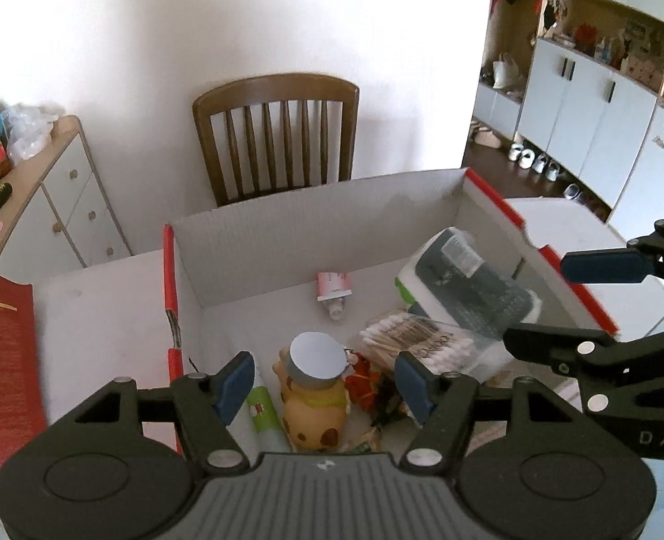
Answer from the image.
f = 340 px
Q: For this image, determine the depth of point [201, 283]. I need it in meters.
A: 0.286
Q: Please identify which of point [297, 63] and point [115, 295] is nearest the camera.
A: point [115, 295]
Q: Is point [540, 191] or point [443, 321] the nearer one?
A: point [443, 321]
Q: Please report the distance between the lens and point [391, 446]. I need it in meters.
A: 0.223
